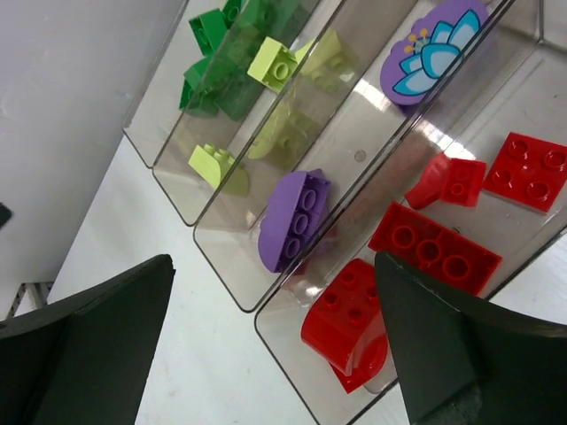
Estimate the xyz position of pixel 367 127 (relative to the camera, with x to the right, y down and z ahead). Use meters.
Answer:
(0.058, -0.062, 0.247)

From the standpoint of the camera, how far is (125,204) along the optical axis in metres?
0.425

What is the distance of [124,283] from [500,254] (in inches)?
7.38

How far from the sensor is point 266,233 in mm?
216

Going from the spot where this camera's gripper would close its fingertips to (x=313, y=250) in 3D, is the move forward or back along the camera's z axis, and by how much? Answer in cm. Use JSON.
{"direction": "forward", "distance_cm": 4.5}

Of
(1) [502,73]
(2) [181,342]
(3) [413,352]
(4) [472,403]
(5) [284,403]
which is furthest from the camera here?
(2) [181,342]

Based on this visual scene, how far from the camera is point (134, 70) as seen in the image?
0.498 metres

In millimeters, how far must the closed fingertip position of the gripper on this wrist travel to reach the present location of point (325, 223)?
51

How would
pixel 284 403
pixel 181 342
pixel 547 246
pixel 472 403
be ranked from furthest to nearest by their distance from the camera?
1. pixel 181 342
2. pixel 284 403
3. pixel 547 246
4. pixel 472 403

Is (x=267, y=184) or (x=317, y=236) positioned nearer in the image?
(x=317, y=236)

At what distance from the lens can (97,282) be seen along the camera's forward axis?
447 mm

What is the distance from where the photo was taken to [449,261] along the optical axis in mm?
185

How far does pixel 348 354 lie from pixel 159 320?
0.098 meters

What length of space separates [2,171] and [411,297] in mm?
559

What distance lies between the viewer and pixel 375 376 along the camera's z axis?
0.728 ft

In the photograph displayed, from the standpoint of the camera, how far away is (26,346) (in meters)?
0.066

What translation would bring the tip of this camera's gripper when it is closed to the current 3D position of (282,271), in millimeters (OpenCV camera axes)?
(3, 15, 67)

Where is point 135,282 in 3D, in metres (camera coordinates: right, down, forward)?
(-0.048, 0.022, 0.113)

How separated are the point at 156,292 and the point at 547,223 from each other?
192 millimetres

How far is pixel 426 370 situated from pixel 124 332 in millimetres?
88

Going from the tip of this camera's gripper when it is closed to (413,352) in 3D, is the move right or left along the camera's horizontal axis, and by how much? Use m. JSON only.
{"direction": "right", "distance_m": 0.044}

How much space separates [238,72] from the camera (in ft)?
0.917

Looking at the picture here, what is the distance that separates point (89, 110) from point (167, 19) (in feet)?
0.554

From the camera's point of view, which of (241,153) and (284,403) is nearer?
(241,153)

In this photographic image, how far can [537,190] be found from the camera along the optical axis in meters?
0.168

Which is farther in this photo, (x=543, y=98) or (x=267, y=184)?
(x=267, y=184)

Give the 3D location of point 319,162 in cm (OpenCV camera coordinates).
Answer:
(2.6, -4.0, 26.6)
